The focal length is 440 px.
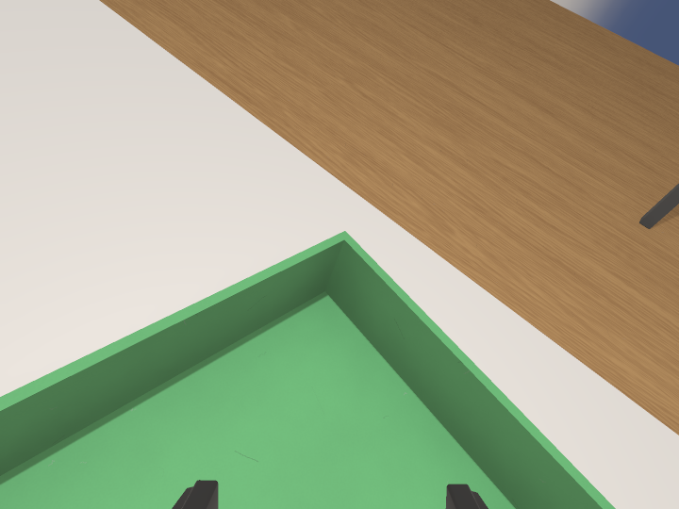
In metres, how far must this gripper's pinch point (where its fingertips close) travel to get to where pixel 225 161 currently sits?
0.266

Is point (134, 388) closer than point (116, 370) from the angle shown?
No

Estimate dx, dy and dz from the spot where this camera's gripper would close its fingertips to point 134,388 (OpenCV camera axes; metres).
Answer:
(-0.091, -0.004, 0.081)

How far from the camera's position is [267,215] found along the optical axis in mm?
305

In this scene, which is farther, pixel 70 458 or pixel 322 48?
pixel 322 48

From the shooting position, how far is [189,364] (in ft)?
0.713

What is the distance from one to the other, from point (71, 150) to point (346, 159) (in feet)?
4.569

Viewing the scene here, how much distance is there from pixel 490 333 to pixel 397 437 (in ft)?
0.336

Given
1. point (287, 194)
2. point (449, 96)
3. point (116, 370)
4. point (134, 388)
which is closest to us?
point (116, 370)

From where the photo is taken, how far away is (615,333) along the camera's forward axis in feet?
4.605

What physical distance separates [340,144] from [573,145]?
124.9 centimetres

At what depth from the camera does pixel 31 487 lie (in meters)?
0.175

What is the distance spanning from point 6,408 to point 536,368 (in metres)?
0.271

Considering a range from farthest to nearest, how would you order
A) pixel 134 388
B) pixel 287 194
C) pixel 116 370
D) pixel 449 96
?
1. pixel 449 96
2. pixel 287 194
3. pixel 134 388
4. pixel 116 370

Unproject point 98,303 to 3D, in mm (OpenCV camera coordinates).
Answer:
(-129, 27, 234)

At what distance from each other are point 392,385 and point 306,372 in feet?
0.159

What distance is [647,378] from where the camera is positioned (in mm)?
1315

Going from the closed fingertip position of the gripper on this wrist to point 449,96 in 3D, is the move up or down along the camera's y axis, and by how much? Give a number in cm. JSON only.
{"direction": "up", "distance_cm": 85.3}

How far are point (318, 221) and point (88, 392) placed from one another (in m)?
0.181

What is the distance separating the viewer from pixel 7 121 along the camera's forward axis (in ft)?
0.994

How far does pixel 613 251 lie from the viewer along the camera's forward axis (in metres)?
1.683

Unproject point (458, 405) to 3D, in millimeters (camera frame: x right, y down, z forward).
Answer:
(59, 75, 218)

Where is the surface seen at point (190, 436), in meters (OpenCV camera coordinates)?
(-0.068, 0.084, 0.201)

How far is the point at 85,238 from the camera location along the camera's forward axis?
0.847 feet

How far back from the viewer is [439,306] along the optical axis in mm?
290

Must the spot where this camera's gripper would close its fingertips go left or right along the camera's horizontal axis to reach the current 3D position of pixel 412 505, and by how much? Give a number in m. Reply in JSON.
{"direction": "right", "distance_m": 0.036}
